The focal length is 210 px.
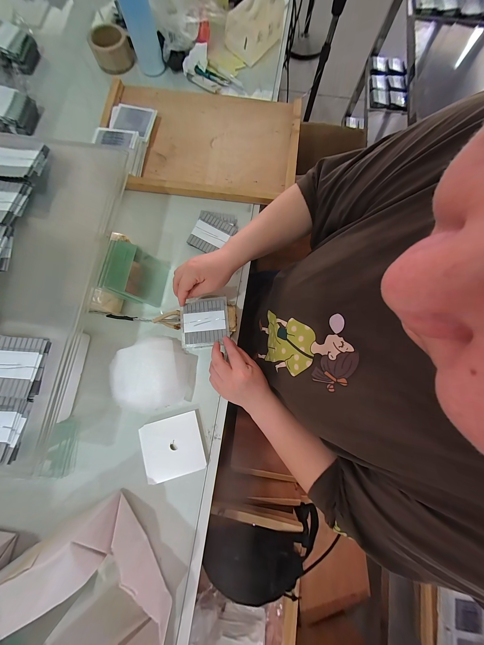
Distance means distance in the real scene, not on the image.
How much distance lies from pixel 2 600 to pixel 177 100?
3.290ft

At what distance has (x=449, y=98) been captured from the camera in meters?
0.832

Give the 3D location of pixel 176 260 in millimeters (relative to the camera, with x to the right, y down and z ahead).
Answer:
(-143, -137, 452)

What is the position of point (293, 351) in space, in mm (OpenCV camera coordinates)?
(75, 43, 299)

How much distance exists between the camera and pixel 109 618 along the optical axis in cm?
33.1

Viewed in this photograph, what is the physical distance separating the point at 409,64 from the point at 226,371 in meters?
1.887

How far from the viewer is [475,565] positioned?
0.156 m

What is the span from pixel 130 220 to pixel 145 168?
0.130 m

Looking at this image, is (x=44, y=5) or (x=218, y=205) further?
(x=44, y=5)

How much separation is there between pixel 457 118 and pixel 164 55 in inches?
30.60

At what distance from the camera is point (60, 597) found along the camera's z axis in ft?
0.843

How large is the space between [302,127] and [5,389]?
1216mm

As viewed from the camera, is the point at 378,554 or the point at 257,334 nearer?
the point at 378,554

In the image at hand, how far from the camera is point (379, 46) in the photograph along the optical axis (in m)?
1.229

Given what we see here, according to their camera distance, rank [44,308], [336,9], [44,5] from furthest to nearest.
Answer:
1. [336,9]
2. [44,5]
3. [44,308]

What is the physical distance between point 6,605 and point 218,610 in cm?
49.3

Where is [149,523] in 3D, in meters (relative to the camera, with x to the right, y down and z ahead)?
(-0.163, 0.353, 0.360)

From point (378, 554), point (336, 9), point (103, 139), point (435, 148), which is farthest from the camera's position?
point (336, 9)

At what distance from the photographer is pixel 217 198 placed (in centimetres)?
48.1

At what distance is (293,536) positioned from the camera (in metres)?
0.523

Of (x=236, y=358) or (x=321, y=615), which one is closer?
(x=236, y=358)

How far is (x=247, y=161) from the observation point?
50.9cm

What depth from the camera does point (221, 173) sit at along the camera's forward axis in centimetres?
50.0
